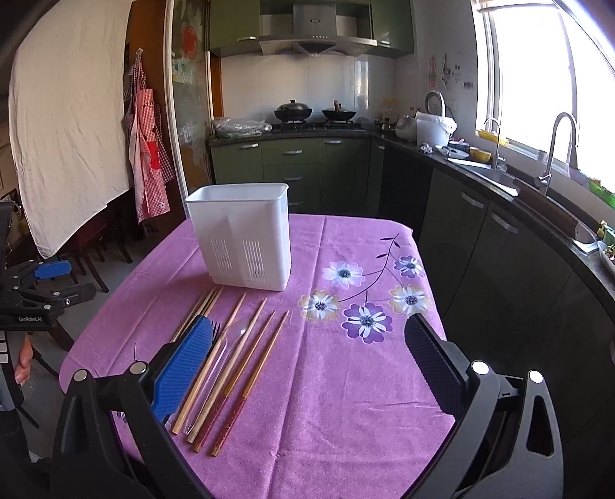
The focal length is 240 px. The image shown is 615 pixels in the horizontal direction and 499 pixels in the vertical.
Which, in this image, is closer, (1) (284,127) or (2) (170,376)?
(2) (170,376)

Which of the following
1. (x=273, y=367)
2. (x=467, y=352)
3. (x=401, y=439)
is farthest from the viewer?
(x=467, y=352)

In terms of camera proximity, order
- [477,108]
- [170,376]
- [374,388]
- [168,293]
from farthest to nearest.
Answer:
[477,108] → [168,293] → [374,388] → [170,376]

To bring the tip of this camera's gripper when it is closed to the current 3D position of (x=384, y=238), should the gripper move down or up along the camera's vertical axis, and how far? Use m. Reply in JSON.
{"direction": "up", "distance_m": 0.069}

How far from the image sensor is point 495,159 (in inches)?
35.50

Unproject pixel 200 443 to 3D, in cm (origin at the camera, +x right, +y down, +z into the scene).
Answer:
(-11.2, 20.2, 17.1)

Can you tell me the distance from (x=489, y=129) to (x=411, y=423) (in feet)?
5.674

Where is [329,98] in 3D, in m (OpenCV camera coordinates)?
(0.228, -1.497, 1.919)

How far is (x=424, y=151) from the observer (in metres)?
1.021

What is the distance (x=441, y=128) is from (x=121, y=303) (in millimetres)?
1551

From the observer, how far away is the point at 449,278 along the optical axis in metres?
0.920

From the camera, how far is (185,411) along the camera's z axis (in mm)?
200

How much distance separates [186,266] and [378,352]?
0.382 m

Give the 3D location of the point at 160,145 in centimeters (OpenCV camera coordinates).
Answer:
(-82.4, -61.1, 105.5)

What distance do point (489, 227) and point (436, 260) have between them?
413mm

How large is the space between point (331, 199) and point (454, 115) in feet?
4.140

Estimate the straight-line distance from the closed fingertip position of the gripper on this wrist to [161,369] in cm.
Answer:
8.2

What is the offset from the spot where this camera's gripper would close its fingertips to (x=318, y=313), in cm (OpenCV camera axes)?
(1.8, 5.0, 20.5)

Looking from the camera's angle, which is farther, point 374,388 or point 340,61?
point 340,61

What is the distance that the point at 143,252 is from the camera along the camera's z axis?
1.751m

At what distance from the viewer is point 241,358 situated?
0.271 meters

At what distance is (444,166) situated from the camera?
0.858 m

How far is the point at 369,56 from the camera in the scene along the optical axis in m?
1.686

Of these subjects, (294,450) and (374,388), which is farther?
(374,388)

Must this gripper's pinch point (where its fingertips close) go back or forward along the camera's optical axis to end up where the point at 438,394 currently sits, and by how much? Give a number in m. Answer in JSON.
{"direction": "back", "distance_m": 0.060}

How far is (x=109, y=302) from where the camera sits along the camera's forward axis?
34.0 centimetres

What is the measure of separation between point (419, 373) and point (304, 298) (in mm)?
201
